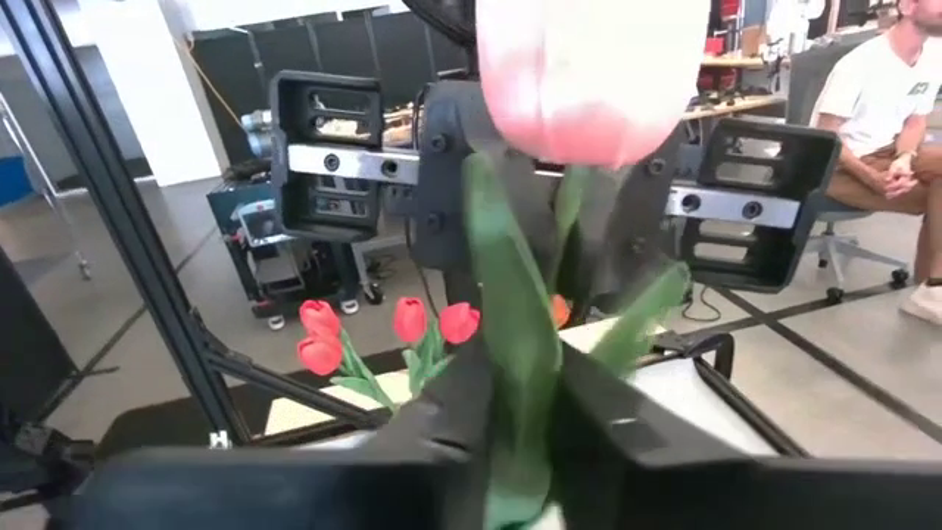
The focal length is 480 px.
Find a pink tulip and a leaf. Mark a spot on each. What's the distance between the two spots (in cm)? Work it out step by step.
Pink tulip: pixel (590, 61), depth ≈ 7.5 cm
Leaf: pixel (518, 329), depth ≈ 8.5 cm
Offset in the image plane ≈ 4.5 cm
Depth offset = 8.5 − 7.5 = 1.0 cm
Total distance = √(offset in the image plane² + depth offset²) = √(4.5² + 1.0²) = 4.6 cm
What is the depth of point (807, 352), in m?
1.995
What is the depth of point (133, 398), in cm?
228.8
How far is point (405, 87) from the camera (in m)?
3.810
